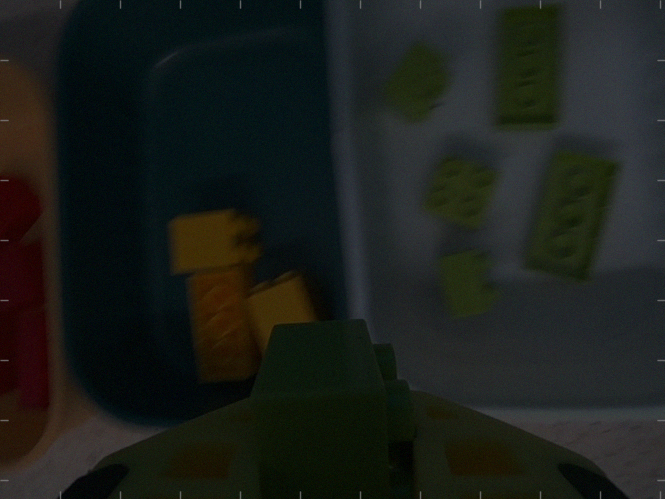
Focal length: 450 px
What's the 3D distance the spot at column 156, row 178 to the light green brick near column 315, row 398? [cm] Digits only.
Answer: 27.7
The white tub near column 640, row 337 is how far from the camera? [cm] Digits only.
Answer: 21.9
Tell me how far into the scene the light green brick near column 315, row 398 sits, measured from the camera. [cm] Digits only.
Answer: 6.0
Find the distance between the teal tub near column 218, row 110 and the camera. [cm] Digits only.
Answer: 29.2
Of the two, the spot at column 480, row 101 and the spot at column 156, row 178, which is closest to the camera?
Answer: spot at column 480, row 101
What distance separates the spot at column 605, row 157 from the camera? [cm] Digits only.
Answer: 23.3
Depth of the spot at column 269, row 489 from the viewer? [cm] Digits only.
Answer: 6.0
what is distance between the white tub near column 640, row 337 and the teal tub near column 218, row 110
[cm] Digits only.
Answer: 27.5
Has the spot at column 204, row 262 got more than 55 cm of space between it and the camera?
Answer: no
